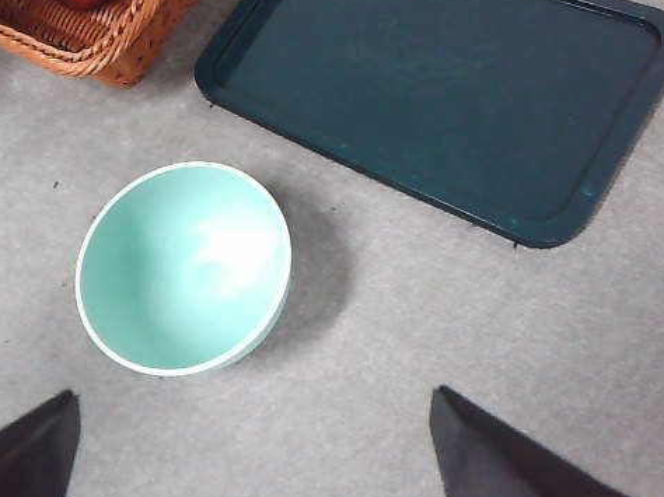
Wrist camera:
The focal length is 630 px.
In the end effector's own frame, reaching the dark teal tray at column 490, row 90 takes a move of 140mm to the right, 28mm up and 284mm forward.
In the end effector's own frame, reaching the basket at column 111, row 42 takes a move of 89mm to the left, 54mm up and 312mm forward.
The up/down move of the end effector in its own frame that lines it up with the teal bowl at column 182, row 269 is 74mm down.
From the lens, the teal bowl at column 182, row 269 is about 385mm away.
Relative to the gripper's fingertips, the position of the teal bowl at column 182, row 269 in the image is higher.
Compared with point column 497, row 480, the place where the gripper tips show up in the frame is higher.
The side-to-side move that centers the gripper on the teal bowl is 44mm to the left.
